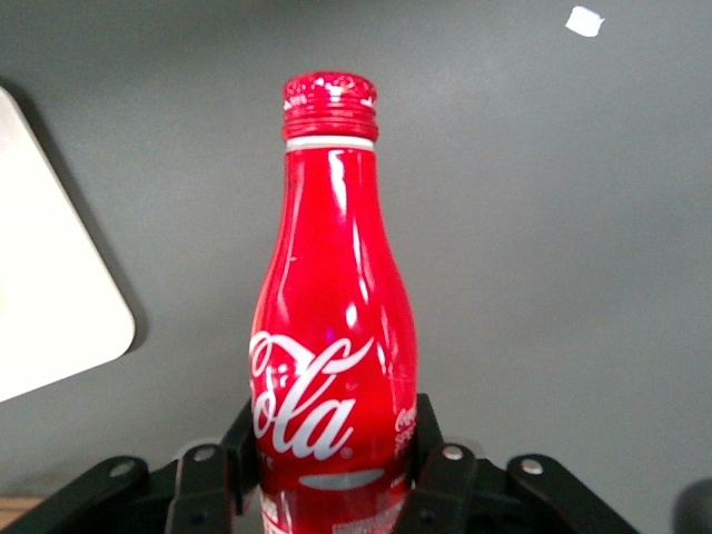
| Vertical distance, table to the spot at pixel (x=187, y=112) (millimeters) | 0 |
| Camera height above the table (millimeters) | 399 |
